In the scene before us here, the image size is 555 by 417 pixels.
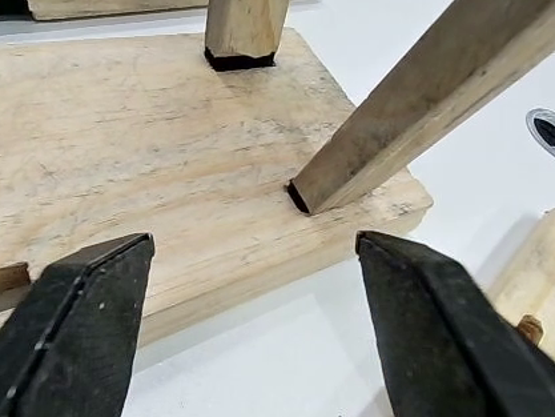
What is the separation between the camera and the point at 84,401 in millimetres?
64

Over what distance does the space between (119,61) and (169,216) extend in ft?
0.288

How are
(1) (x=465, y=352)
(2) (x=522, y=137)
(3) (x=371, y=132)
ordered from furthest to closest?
1. (2) (x=522, y=137)
2. (3) (x=371, y=132)
3. (1) (x=465, y=352)

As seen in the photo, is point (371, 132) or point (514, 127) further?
point (514, 127)

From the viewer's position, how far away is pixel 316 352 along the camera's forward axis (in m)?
0.163

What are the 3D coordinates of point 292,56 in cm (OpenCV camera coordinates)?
(0.8, -8.6, 23.1)

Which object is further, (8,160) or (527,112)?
(527,112)

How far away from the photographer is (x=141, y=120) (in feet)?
0.563

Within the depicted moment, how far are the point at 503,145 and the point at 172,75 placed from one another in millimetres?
225

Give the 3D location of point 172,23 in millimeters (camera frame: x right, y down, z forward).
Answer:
(-66, -116, 254)

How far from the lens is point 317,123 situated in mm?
205

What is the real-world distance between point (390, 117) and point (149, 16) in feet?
0.630

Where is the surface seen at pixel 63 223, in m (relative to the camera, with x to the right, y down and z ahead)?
(-0.073, 0.005, 0.135)

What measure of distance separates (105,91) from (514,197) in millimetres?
239

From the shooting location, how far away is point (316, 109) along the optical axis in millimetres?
210

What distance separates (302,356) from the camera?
0.527 ft

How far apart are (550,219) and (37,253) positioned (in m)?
0.252

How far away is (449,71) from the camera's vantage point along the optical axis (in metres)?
0.106

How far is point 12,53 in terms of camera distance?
171 millimetres

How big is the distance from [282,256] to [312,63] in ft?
0.421

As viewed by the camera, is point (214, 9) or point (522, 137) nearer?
point (214, 9)

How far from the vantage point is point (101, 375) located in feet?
0.232

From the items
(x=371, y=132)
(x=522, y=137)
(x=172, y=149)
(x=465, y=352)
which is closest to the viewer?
(x=465, y=352)
